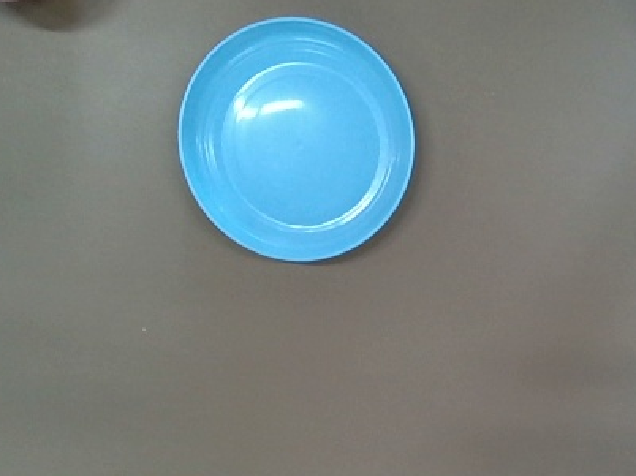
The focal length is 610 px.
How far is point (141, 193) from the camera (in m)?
0.546
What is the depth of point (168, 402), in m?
0.587
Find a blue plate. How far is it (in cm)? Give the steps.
Position in the image: (296, 127)
Edges: (296, 18), (296, 260)
Size in pixels = 260 - 18 = 242 px
Physical size ~ 20.1 cm
Depth = focal length * physical size / size in pixels = 610 * 20.1 / 242 = 50.7 cm
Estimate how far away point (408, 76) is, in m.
0.529
